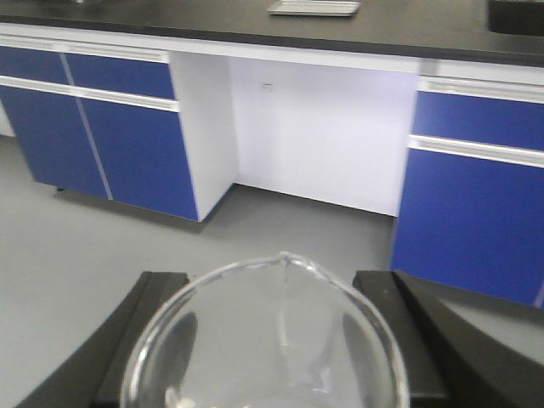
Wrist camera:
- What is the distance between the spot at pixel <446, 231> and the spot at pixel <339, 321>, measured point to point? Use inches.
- Roughly 44.2 in.
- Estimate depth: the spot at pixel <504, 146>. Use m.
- Depth: 0.949 m.
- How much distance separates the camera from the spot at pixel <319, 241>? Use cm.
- Around 151.6 cm.
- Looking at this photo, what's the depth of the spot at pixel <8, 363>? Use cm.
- Depth: 113.9 cm.
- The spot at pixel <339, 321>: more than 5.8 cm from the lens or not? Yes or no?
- Yes.
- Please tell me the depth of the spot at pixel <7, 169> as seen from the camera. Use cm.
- That's 201.6 cm.
